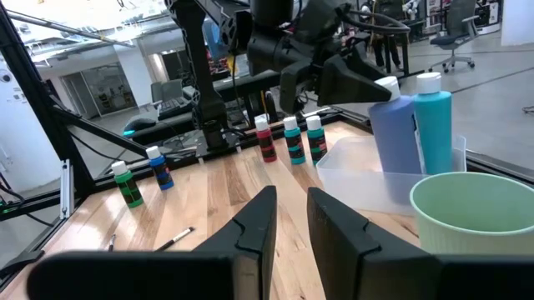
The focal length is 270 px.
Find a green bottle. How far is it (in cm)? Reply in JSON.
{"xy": [125, 180], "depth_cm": 55.5}
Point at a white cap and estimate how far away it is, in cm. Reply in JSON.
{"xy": [429, 79], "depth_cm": 31.5}
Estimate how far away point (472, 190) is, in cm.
23.4
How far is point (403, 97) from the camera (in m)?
0.317
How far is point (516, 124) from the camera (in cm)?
238.1
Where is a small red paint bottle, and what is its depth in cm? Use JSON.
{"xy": [264, 134], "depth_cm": 61.3}
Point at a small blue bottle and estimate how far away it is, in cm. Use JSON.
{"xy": [162, 173], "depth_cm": 61.7}
